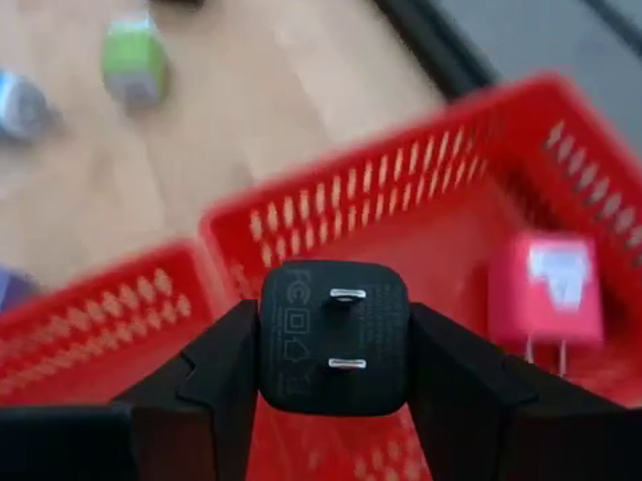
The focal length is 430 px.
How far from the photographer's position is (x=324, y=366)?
84mm

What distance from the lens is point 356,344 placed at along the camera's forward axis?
0.087m

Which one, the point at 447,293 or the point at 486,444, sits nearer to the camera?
the point at 486,444

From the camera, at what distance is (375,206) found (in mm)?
186

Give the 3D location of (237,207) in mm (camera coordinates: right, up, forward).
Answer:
(-28, 11, 145)

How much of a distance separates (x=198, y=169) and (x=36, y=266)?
0.088 m

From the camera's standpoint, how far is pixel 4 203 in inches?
7.88

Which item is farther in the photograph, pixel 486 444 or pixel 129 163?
pixel 129 163

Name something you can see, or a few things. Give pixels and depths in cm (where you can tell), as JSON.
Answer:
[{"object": "black charger", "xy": [332, 336], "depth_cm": 8.7}, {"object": "red charger", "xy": [543, 306]}]

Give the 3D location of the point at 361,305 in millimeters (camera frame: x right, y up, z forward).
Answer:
(8, -13, 90)

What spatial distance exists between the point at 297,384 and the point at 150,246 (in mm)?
134

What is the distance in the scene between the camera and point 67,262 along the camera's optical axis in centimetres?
19.0

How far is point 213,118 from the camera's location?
0.216 metres

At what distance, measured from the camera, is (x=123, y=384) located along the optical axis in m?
0.172

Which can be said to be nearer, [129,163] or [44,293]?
[44,293]

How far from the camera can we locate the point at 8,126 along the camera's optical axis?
20.7 cm

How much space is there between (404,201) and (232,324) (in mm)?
122

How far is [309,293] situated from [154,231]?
0.429 feet
